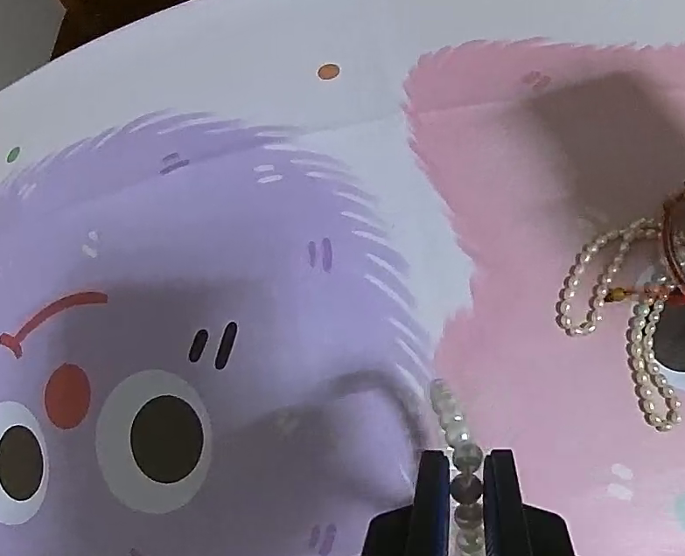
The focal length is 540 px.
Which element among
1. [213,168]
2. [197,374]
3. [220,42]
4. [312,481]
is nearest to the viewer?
[312,481]

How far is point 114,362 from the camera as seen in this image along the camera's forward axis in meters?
0.256

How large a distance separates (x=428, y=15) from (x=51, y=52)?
1.435m

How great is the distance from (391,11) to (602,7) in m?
0.138

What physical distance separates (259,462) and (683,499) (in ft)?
0.623

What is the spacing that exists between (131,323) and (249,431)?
0.086 metres

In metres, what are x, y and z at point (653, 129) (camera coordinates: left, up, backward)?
(-0.166, 0.087, -0.254)

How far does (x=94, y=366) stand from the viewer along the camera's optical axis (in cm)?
25.7

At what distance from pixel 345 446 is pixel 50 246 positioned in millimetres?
212

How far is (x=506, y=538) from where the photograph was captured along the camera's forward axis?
0.082m

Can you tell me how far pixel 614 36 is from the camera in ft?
0.926

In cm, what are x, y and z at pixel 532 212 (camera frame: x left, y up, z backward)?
(-9.0, 3.3, -24.6)

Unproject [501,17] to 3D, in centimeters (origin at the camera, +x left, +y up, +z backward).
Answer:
(-9.0, 16.5, -29.7)

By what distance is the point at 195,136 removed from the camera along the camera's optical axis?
0.296 m

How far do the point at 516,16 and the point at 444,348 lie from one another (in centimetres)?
21.6

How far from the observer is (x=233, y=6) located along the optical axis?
0.336 metres

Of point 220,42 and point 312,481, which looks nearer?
point 312,481

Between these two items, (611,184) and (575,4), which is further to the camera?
(575,4)

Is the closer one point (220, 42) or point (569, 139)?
point (569, 139)

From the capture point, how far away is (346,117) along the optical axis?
283mm

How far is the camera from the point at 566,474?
201mm

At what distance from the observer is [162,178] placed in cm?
29.0

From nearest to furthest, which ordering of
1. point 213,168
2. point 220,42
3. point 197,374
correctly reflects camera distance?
1. point 197,374
2. point 213,168
3. point 220,42
